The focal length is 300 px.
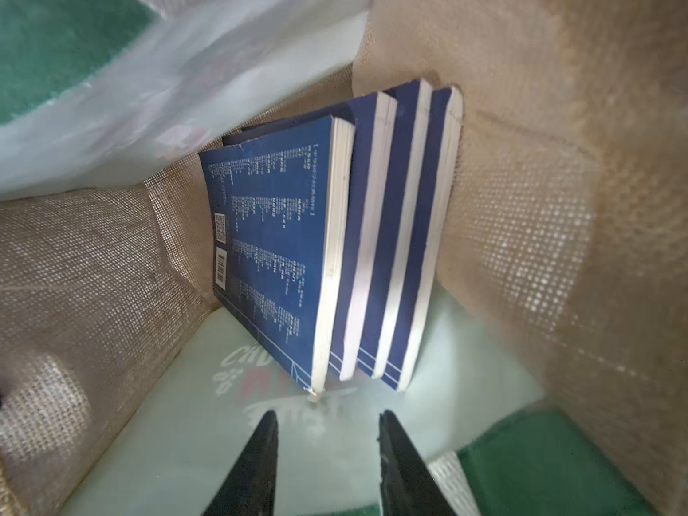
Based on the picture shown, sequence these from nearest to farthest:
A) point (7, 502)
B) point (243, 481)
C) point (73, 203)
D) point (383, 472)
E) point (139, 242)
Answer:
point (243, 481) → point (383, 472) → point (7, 502) → point (73, 203) → point (139, 242)

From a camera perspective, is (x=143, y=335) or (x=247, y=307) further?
(x=247, y=307)

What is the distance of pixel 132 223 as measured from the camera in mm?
218

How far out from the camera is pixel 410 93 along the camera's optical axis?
12.9cm

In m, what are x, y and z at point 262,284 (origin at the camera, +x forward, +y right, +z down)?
(0.199, -0.055, 0.016)

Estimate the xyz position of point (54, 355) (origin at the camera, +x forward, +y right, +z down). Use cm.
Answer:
(13.2, -13.6, 4.3)

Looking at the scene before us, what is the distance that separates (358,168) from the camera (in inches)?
5.49

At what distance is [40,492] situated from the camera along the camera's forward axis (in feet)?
0.40

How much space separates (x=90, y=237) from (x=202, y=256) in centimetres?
11.1

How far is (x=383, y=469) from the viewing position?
0.09 m

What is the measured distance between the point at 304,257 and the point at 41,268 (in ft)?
0.44

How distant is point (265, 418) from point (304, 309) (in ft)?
0.25

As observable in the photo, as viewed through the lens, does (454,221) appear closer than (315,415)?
Yes

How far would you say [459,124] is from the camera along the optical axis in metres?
0.13

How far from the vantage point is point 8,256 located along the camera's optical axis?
0.13 metres

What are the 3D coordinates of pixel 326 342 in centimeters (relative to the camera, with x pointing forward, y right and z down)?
(15.8, -1.0, 4.2)

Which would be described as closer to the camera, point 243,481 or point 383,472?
point 243,481

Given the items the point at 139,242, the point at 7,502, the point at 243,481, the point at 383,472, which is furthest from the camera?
the point at 139,242

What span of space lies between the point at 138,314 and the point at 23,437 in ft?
0.25

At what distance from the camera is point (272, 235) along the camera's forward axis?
0.18 m

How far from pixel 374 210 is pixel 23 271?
0.565 ft

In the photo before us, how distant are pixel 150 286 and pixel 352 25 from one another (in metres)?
0.20

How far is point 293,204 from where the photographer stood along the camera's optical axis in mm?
160
